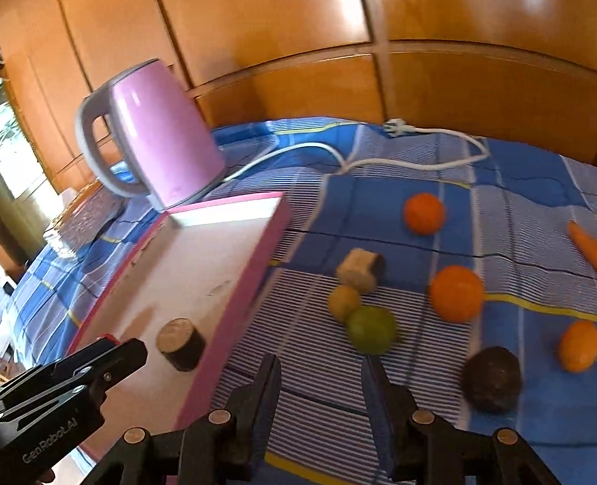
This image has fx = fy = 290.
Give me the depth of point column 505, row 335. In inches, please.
About 6 in
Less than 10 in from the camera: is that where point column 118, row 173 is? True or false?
False
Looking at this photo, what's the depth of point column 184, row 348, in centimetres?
About 19 cm
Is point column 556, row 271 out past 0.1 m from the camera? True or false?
True
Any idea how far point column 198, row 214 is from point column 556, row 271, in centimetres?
About 40 cm
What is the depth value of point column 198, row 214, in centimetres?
About 36 cm
